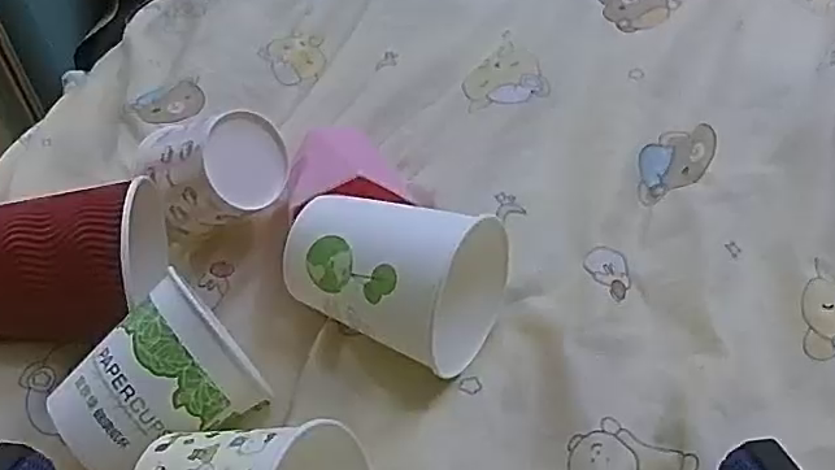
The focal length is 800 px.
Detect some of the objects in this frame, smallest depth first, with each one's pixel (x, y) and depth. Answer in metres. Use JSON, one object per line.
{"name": "white paper cup", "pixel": [427, 286], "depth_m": 0.309}
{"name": "white paper cup", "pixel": [211, 172], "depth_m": 0.391}

